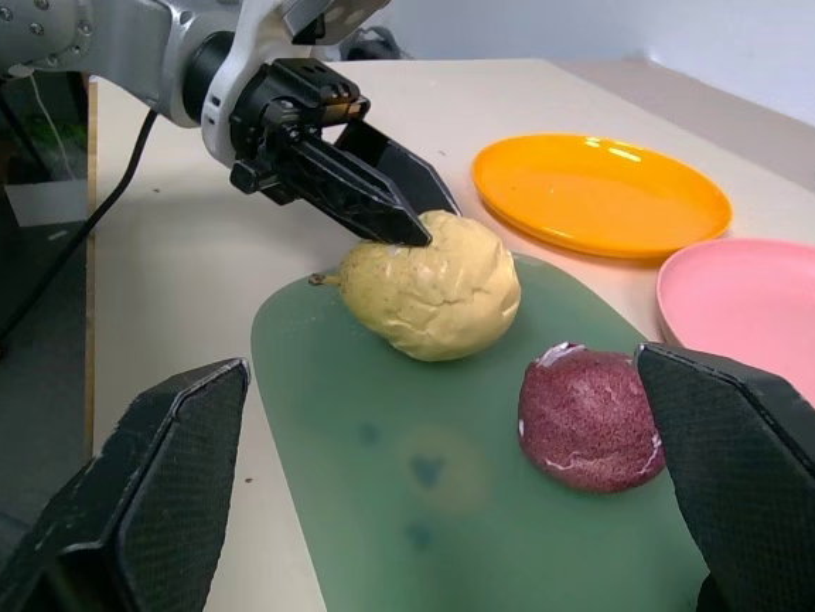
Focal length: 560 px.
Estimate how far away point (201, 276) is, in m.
0.339
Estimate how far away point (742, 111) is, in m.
0.669
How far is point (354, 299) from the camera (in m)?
0.259
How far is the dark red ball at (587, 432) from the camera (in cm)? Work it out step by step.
Real size ≈ 6.0 cm
Edge pixels: (558, 346), (607, 491)
Apparent size = √((607 − 558)² + (491 − 346)²) = 153 px
Distance = focal length × real size ÷ apparent size = 560 × 6.0 ÷ 153 = 22.0 cm
